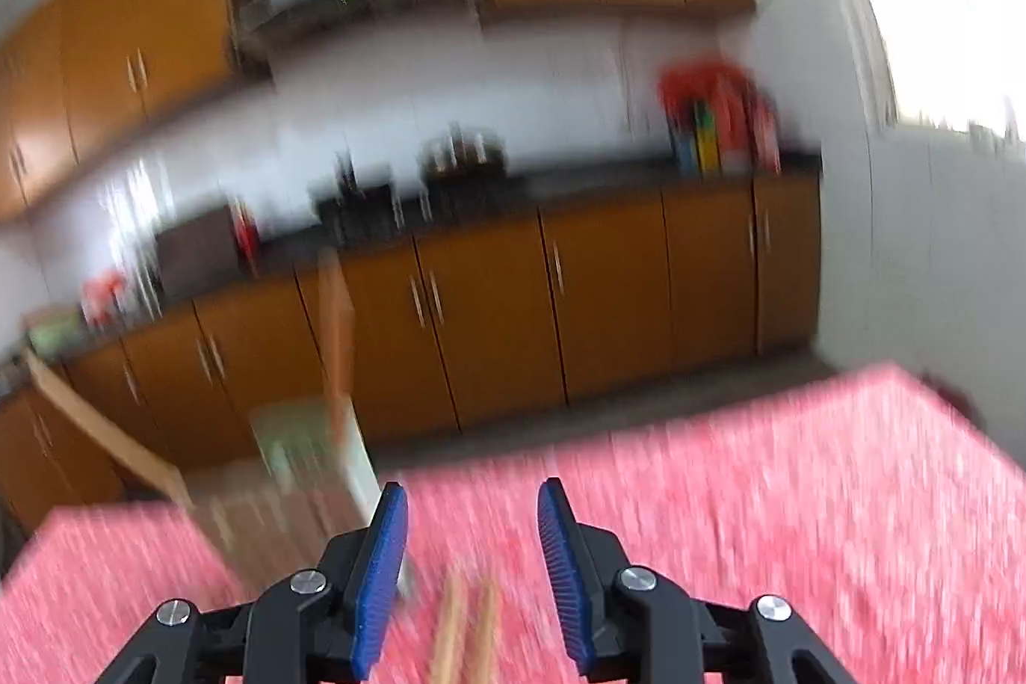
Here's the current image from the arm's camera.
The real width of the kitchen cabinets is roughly 15.1 inches.
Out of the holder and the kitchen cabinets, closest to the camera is the holder.
